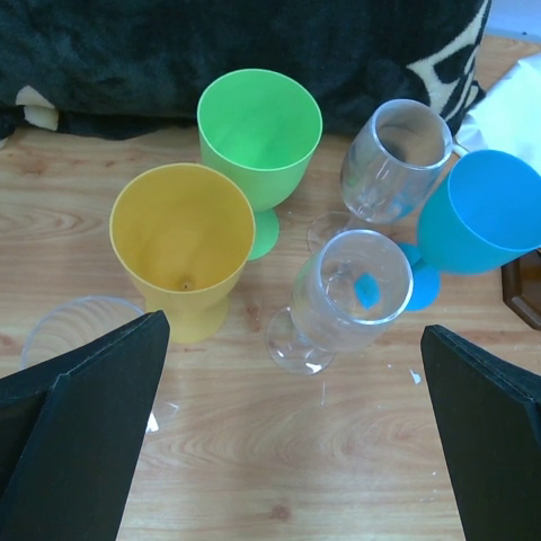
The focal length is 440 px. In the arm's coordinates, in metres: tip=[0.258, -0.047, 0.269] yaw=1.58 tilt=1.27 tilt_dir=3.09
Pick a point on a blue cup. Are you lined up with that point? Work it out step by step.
Blue cup: pixel (489, 213)
Spot straight below the gripper: (241, 406)
Gap right in the image ≈ 0.179 m
Gap up in the image ≈ 0.144 m
Image right, in the arm's axes = (cos(yaw), sin(yaw)) = (cos(1.58), sin(1.58)) = (-0.009, 1.000)
Image up, in the arm's axes = (-sin(yaw), cos(yaw)) = (-1.000, -0.009)
Move = gap right × image right + gap up × image up = 0.179 × (-0.009, 1.000) + 0.144 × (-1.000, -0.009) = (-0.146, 0.178) m
New position = tip + move = (0.258, -0.047) + (-0.146, 0.178) = (0.112, 0.131) m
Distance to move = √((-0.146)² + 0.178²) = 0.230 m
Lined up (within 0.02 m)? 0.230 ≥ 0.02, so no
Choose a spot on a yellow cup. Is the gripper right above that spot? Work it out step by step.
Yellow cup: pixel (182, 220)
Spot straight below the gripper: (241, 406)
Gap right in the image ≈ -0.059 m
Gap up in the image ≈ 0.117 m
Image right, in the arm's axes = (cos(yaw), sin(yaw)) = (cos(1.58), sin(1.58)) = (-0.009, 1.000)
Image up, in the arm's axes = (-sin(yaw), cos(yaw)) = (-1.000, -0.009)
Move = gap right × image right + gap up × image up = -0.059 × (-0.009, 1.000) + 0.117 × (-1.000, -0.009) = (-0.116, -0.060) m
New position = tip + move = (0.258, -0.047) + (-0.116, -0.060) = (0.142, -0.107) m
Distance to move = √((-0.116)² + (-0.060)²) = 0.131 m
Lined up (within 0.02 m)? 0.131 ≥ 0.02, so no
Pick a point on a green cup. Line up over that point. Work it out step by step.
Green cup: pixel (259, 118)
Spot straight below the gripper: (241, 406)
Gap right in the image ≈ -0.009 m, after correcting for the viewing angle (in raw pixels, the point is right of the landing spot)
Gap up in the image ≈ 0.203 m
Image right, in the arm's axes = (cos(yaw), sin(yaw)) = (cos(1.58), sin(1.58)) = (-0.009, 1.000)
Image up, in the arm's axes = (-sin(yaw), cos(yaw)) = (-1.000, -0.009)
Move = gap right × image right + gap up × image up = -0.009 × (-0.009, 1.000) + 0.203 × (-1.000, -0.009) = (-0.203, -0.011) m
New position = tip + move = (0.258, -0.047) + (-0.203, -0.011) = (0.055, -0.058) m
Distance to move = √((-0.203)² + (-0.011)²) = 0.203 m
Lined up before moving (within 0.02 m)? 0.203 ≥ 0.02, so no
